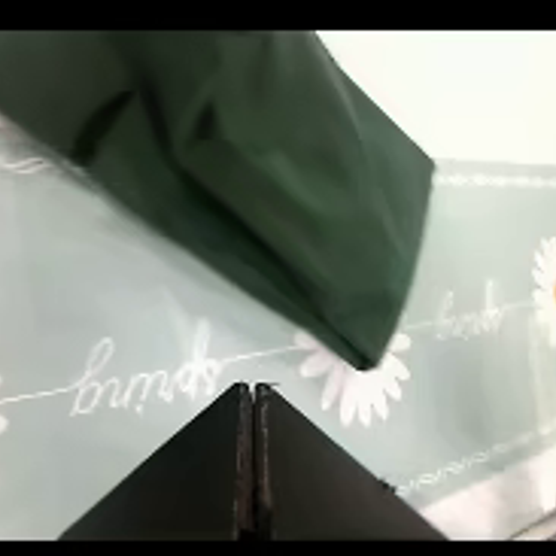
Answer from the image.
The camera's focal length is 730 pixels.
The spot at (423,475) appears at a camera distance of 53.4 cm.
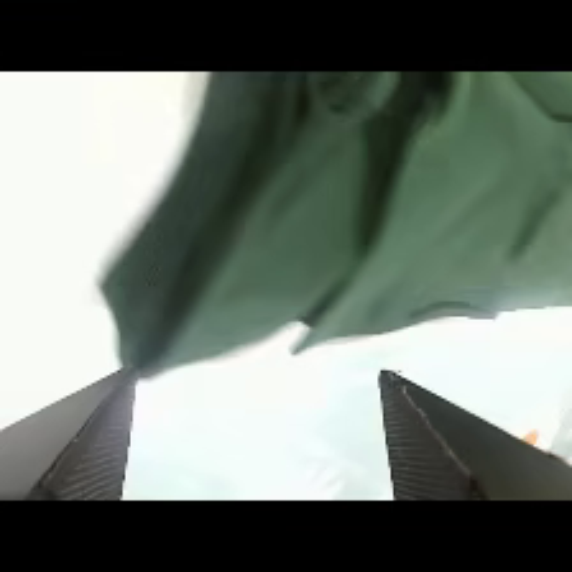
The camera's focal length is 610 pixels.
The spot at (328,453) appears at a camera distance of 39.1 cm.
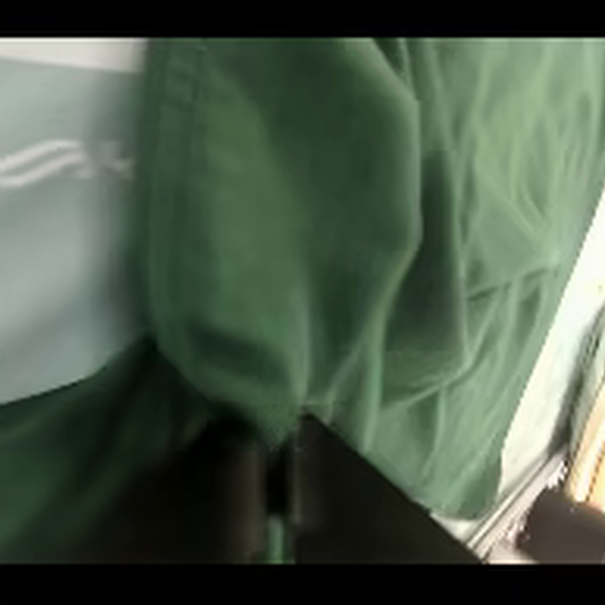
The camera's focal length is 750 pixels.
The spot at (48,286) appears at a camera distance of 16.7 cm.
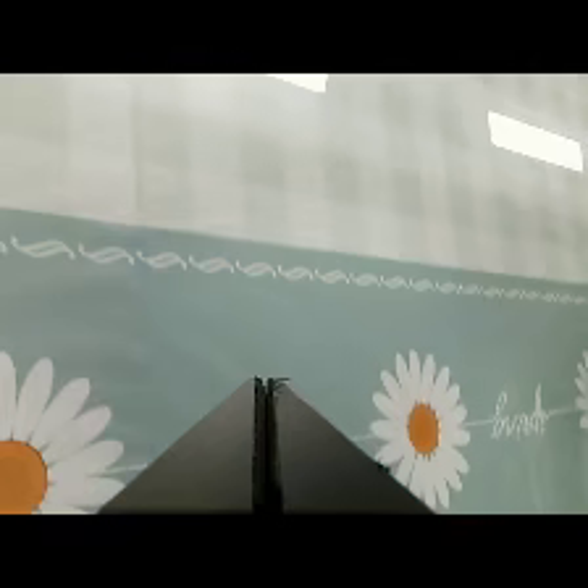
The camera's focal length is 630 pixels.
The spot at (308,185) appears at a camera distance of 45.5 cm.
